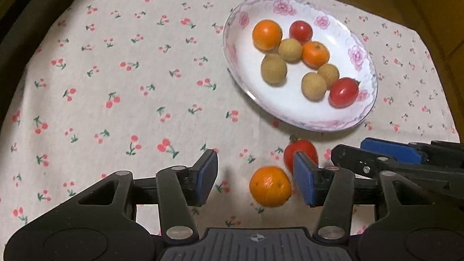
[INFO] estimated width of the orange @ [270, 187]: 3.2 cm
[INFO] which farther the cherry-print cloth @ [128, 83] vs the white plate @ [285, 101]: the white plate
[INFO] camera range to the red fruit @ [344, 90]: 26.3 cm
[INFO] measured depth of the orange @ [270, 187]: 19.5 cm
